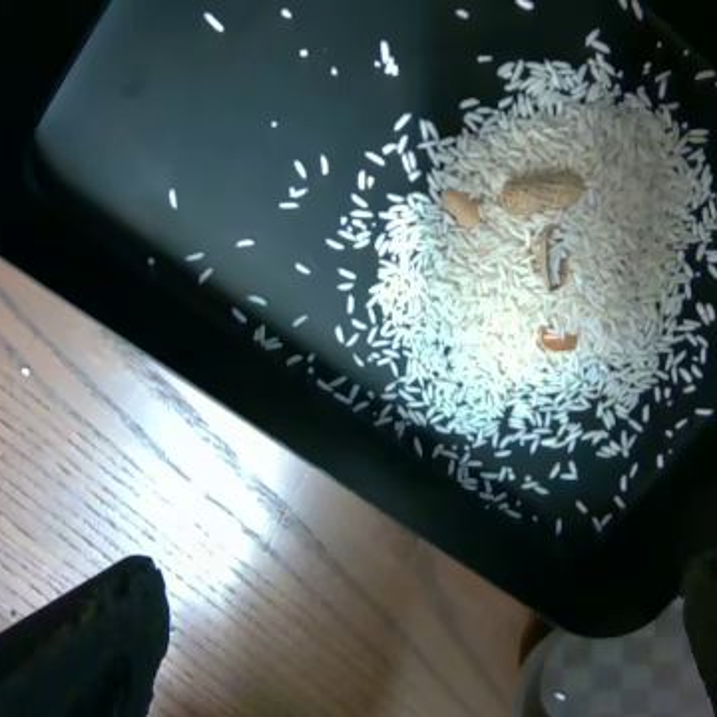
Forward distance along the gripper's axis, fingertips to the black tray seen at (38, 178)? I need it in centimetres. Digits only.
14.7
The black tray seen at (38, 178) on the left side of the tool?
yes
